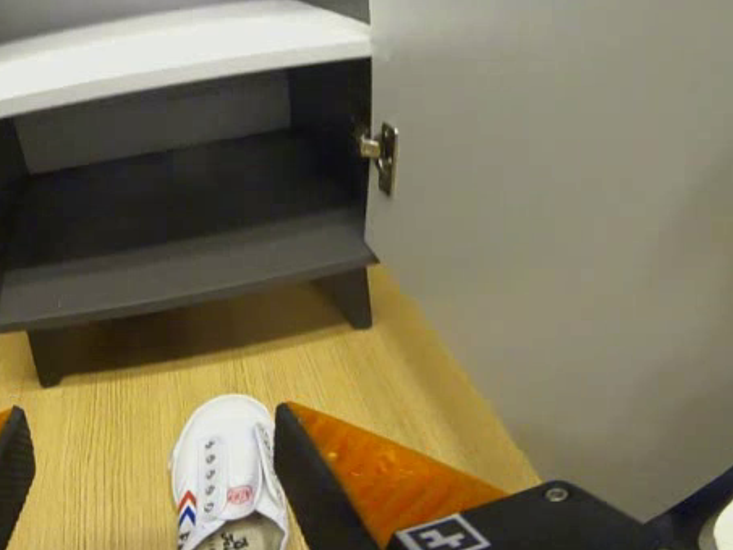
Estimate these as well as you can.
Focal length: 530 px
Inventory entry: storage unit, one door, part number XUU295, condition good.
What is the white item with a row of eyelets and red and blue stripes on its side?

A shoe

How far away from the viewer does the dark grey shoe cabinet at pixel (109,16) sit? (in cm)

about 44.7 centimeters

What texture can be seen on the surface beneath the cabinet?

Fine wood grain

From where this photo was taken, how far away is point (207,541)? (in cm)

about 30.1 centimeters

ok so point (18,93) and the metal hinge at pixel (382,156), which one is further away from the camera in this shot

the metal hinge at pixel (382,156)

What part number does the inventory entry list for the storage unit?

XUU295

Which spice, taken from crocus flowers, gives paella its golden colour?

Saffron

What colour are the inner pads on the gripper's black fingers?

The inner pads are orange.

